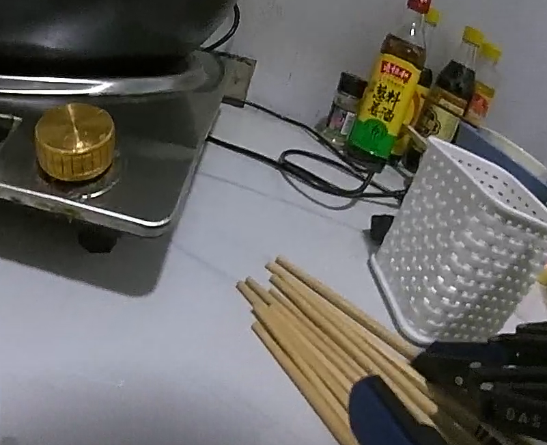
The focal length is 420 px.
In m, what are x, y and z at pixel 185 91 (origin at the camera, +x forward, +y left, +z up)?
(0.314, 0.066, 0.104)

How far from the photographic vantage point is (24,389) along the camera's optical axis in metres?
0.152

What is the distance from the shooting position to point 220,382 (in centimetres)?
19.8

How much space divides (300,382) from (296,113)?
0.504m

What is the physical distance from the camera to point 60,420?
14.8 centimetres

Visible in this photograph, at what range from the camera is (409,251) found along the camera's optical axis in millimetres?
295

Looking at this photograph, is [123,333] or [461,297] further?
[461,297]

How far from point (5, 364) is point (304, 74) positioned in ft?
1.882

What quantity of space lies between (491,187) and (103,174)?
30.7 cm

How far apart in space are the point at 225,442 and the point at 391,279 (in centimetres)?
18.6

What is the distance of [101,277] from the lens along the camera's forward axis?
0.229m

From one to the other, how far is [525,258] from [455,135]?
382 mm

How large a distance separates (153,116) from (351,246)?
0.655 feet

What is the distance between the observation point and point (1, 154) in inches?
7.19

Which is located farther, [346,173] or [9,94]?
[346,173]

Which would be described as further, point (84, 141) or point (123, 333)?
point (123, 333)

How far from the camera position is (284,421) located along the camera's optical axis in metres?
0.191

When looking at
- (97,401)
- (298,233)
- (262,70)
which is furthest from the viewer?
(262,70)

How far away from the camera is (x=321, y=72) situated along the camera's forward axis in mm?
617

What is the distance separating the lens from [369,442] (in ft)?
0.321

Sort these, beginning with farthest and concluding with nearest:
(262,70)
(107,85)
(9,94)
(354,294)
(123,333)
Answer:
1. (262,70)
2. (354,294)
3. (107,85)
4. (9,94)
5. (123,333)

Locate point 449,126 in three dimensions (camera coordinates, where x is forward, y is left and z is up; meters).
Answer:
(0.572, -0.267, 0.141)

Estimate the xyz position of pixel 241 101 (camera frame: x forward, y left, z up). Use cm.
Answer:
(62.8, 4.4, 18.6)
